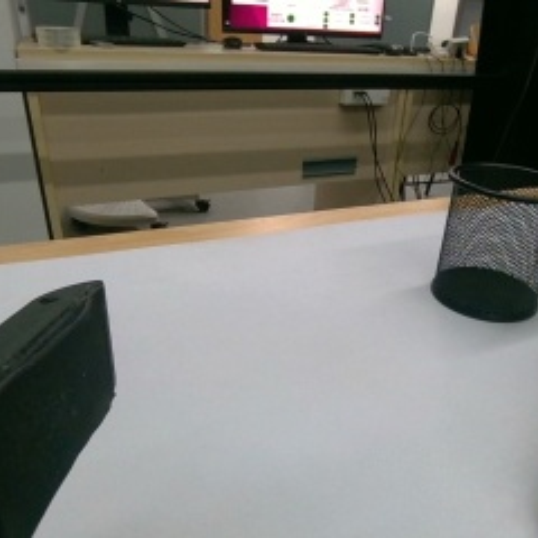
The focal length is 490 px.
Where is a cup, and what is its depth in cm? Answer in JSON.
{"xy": [509, 202], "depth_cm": 32.2}
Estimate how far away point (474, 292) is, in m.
0.360
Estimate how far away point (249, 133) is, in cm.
152.9
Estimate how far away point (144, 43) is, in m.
1.508
